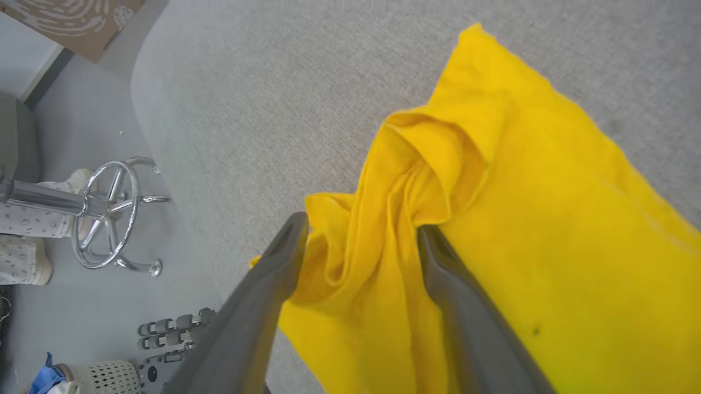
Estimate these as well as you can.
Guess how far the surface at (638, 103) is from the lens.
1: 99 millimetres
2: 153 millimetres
1: 99 millimetres
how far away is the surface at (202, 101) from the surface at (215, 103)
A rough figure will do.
17 millimetres.
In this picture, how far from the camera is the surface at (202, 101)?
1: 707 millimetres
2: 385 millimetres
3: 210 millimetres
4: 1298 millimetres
3: 210 millimetres
